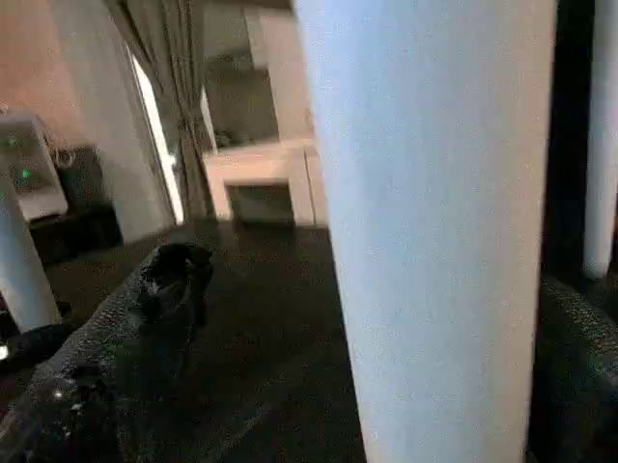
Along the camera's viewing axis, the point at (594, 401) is 56 millimetres out.
